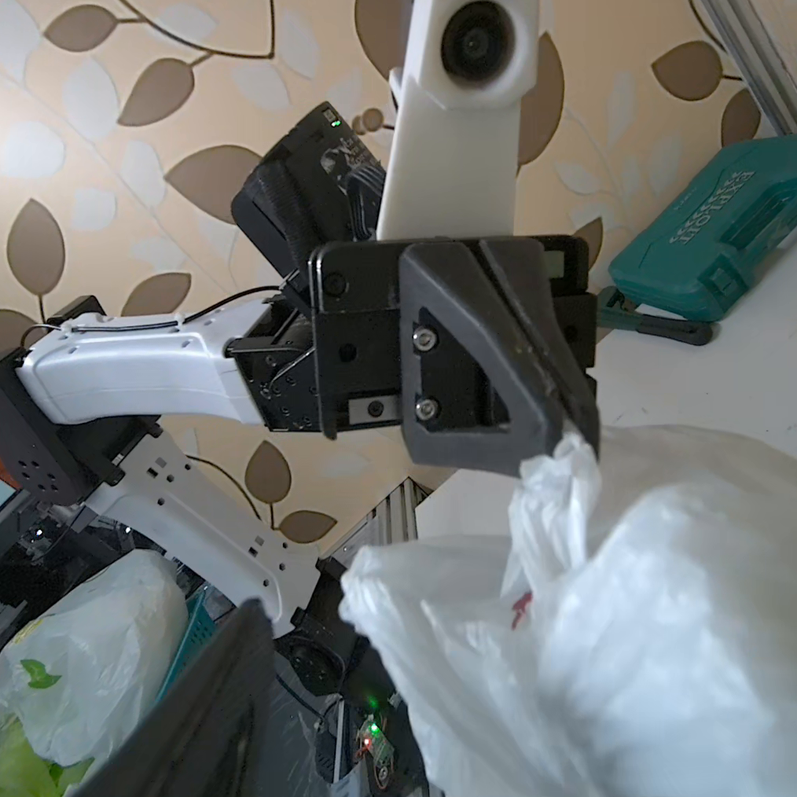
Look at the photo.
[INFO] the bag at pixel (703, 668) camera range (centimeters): 7
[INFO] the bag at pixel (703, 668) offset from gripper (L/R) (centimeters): right 4
